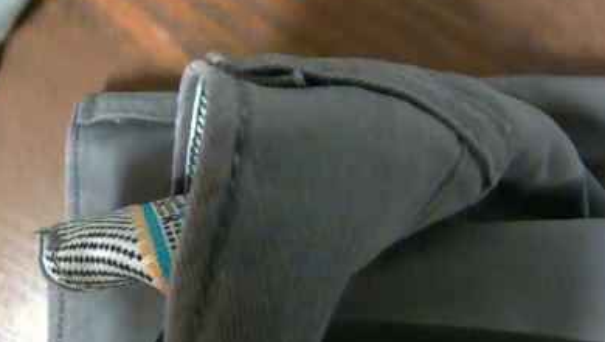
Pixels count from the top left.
camera range to the spot at pixel <278, 285> (inches): 3.0
the spot at pixel <36, 44>-the spot at pixel <252, 289> closer to camera: spot at pixel <252, 289>
measured depth of the spot at pixel <422, 50> (inches): 7.4
lens-to-spot at pixel <585, 39> distance (inches): 7.9
the spot at pixel <151, 66> depth (from camera) (inches): 6.7
range to the spot at pixel <280, 41> (inches): 7.1
